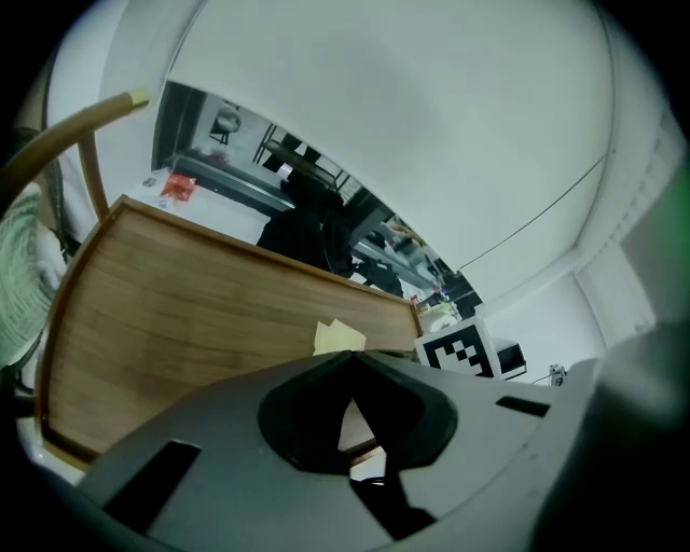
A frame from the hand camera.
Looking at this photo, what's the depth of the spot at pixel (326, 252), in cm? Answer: 66.1 cm
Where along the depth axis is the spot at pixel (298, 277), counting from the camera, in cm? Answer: 24.9 cm
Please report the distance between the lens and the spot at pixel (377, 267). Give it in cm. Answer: 93.2 cm
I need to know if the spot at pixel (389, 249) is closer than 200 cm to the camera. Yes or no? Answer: Yes
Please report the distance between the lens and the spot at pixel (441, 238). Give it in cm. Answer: 77.9 cm
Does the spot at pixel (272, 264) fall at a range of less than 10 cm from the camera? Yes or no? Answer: No
